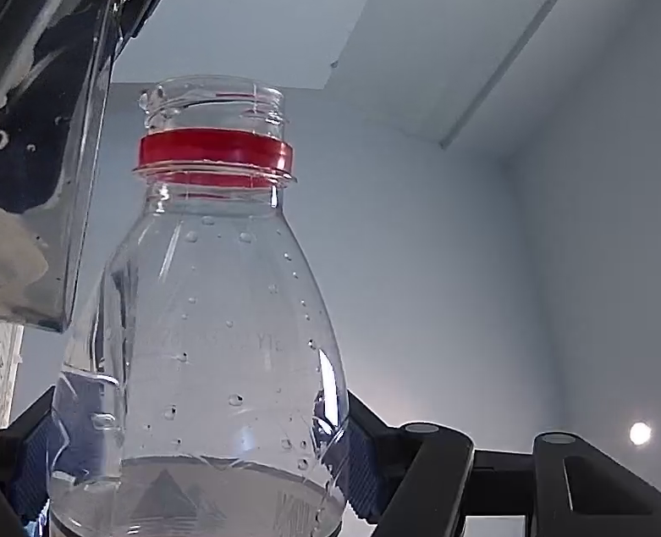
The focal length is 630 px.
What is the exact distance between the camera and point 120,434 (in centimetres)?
9.3

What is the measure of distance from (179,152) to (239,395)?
0.04 m

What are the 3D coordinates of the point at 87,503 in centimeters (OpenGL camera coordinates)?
(-3.7, -3.8, -9.0)

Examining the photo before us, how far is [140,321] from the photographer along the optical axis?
9.9cm

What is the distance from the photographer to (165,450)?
0.09 meters

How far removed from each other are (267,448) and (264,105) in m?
0.06

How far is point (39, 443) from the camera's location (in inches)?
3.94

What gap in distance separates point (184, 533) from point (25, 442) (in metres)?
0.03

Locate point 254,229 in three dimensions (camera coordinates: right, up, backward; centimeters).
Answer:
(-1.3, 0.7, -10.8)

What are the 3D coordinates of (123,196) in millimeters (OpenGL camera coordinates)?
(-721, 256, -2116)

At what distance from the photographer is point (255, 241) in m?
0.11

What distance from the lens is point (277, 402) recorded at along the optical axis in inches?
3.92

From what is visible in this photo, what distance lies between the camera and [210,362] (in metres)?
0.10

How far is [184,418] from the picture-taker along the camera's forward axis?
0.09m

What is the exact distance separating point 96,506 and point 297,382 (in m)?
0.04

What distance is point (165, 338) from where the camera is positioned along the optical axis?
0.10 m
